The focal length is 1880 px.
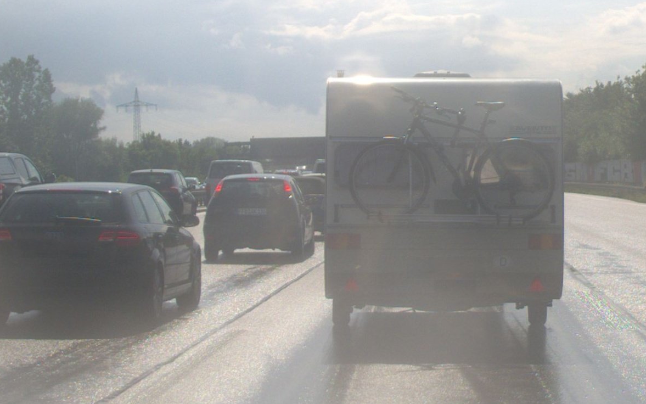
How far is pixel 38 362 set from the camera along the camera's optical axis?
14830mm

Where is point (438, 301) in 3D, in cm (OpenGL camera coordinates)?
(104, -89, -1695)

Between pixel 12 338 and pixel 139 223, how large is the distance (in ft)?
5.18

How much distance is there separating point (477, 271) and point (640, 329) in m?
2.15

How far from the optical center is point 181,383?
13326 mm

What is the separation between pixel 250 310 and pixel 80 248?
124 inches

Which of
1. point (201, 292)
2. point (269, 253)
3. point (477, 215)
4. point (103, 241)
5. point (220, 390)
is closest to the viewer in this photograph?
point (220, 390)

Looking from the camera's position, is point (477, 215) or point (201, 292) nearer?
point (477, 215)

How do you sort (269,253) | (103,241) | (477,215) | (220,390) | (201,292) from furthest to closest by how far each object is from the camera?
(269,253)
(201,292)
(103,241)
(477,215)
(220,390)

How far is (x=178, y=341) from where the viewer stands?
16.5 meters

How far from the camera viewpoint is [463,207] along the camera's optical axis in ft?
54.4

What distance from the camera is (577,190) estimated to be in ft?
53.9

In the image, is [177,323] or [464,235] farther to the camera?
[177,323]

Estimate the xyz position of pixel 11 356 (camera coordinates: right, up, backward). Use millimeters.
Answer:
(-2498, -1231, -15211)

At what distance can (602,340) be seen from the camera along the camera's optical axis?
16.5 meters

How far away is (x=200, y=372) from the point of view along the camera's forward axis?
46.2ft

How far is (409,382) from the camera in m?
13.4

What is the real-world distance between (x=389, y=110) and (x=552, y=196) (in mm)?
1626

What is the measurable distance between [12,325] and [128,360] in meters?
3.70

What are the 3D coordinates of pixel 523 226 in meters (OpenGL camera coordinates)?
(1.73, -0.21, -16.19)

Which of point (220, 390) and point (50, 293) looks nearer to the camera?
point (220, 390)

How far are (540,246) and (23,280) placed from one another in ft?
15.8

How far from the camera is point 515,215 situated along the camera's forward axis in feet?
52.8
